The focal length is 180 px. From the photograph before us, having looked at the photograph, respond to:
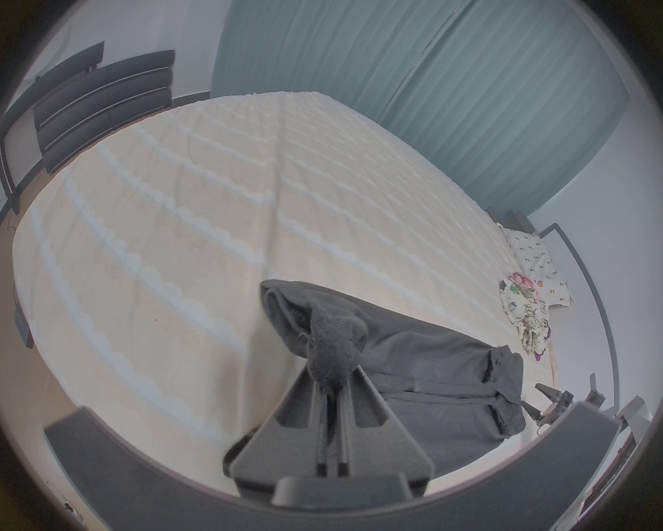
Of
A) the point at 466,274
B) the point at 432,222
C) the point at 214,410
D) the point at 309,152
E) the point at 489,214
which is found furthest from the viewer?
the point at 489,214

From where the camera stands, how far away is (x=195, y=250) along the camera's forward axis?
151 mm

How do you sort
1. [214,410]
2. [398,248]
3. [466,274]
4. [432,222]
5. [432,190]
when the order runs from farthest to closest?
[432,190]
[432,222]
[466,274]
[398,248]
[214,410]

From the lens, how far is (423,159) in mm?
876

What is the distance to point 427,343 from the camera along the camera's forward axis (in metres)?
0.198

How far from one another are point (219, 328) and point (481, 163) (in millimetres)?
1831

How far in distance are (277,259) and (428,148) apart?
1.556 meters

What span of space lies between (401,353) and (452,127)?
159.5 cm

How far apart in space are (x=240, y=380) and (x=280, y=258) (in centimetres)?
12.3

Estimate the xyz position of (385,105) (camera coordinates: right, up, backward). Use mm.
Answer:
(400, 1166, -1007)

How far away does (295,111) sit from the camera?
0.462 metres

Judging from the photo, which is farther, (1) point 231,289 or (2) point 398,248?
(2) point 398,248

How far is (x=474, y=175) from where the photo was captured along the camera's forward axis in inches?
45.21

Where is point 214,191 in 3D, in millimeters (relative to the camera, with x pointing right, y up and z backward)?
(-150, 96, -197)

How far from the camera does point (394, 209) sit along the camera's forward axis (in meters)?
0.357

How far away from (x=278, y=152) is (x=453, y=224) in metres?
0.540

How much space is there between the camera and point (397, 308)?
225mm

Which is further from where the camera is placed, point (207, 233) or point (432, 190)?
point (432, 190)

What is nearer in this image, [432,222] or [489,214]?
[432,222]

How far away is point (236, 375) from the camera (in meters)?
0.118

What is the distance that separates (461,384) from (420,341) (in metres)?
0.114

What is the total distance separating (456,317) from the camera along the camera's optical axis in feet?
0.900

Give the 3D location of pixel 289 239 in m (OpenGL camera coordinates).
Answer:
(-0.049, 0.031, -0.208)
